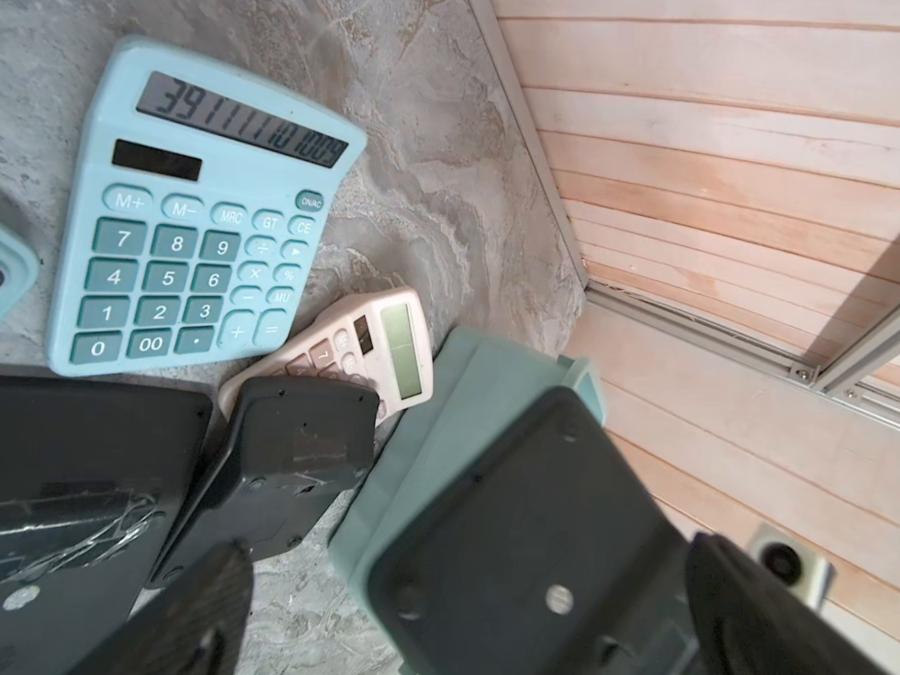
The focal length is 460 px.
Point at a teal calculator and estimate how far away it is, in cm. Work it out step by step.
Pixel: (212, 158)
Edge pixels: (127, 370), (249, 73)
Span in the image = sqrt((249 - 127)^2 + (370 - 73)^2) = 321 px
Real span: about 14.2 cm
Distance from the camera = focal length * real span / span in the image = 460 * 14.2 / 321 = 20.3 cm
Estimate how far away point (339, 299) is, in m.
0.327
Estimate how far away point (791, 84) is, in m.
0.323
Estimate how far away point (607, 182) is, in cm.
54.5
